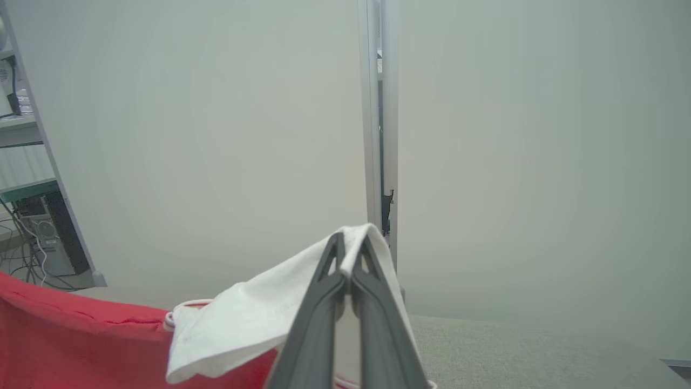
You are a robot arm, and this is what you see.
| point (459, 303) camera range | 67.4 cm. |
| distance from camera to point (48, 99) | 73.3 cm. |
| depth diff point (74, 257) - point (242, 81) | 65.8 cm. |
| point (204, 155) camera depth | 70.5 cm. |
| point (631, 235) distance from lens | 54.0 cm. |
